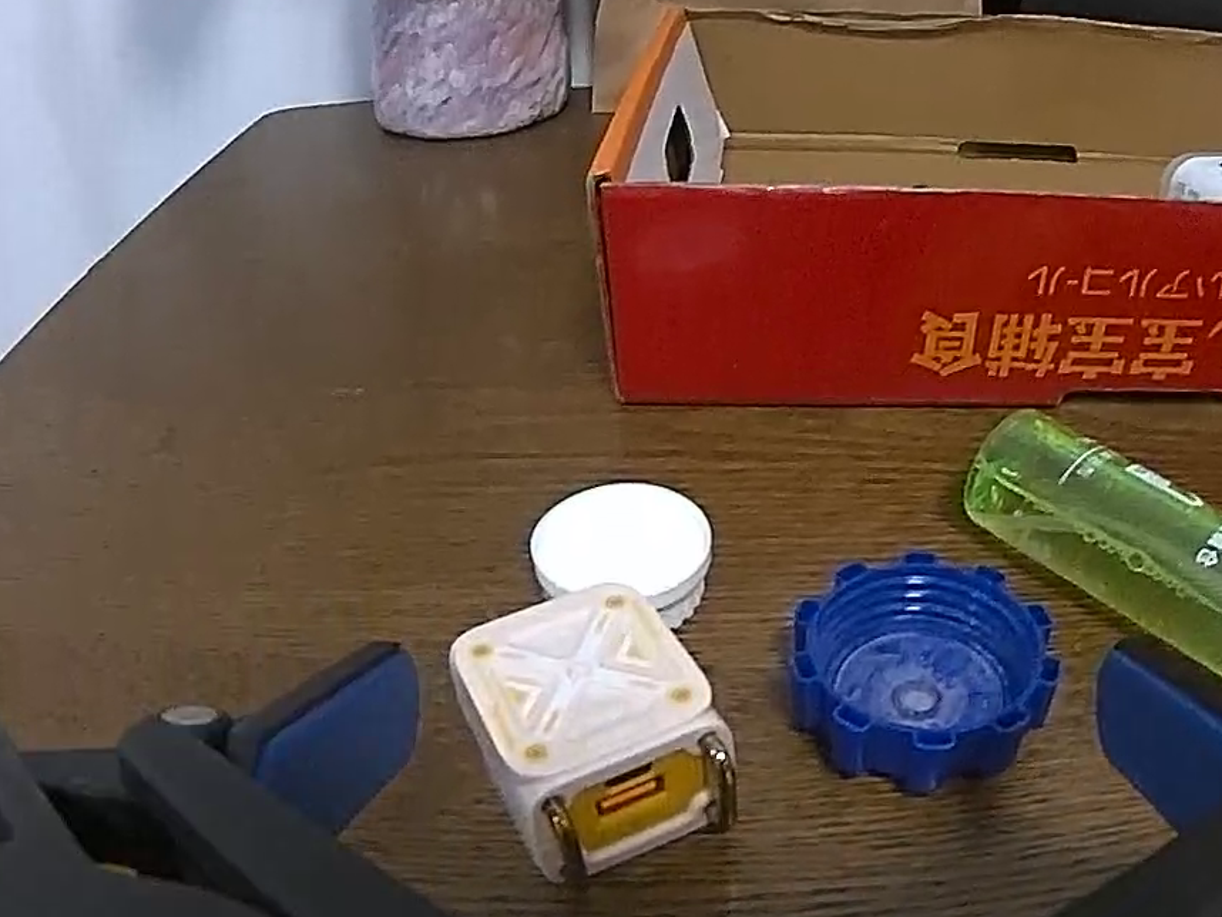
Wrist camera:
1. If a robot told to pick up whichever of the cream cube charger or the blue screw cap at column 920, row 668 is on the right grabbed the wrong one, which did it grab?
The cream cube charger
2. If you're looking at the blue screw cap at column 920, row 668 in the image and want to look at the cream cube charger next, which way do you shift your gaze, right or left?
Left
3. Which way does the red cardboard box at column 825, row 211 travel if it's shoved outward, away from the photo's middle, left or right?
Right
